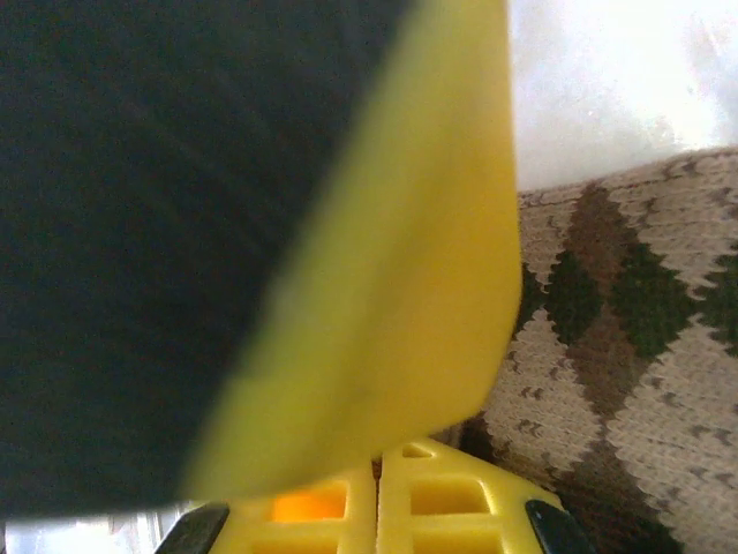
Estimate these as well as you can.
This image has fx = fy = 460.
Which of point [544, 502] or point [585, 112] is the shorter distance from the camera? Reply in plain English. Answer: Comparing point [544, 502] and point [585, 112], the smaller distance from the camera belongs to point [544, 502].
What's the distance between point [585, 112] and point [556, 314]? Reply in plain English. Answer: Measured in 3D, the distance from point [585, 112] to point [556, 314] is 40 mm.
What's the z-distance of point [443, 449] from the camera? Reply in plain English. Answer: Relative to the camera, point [443, 449] sits at a depth of 81 mm.
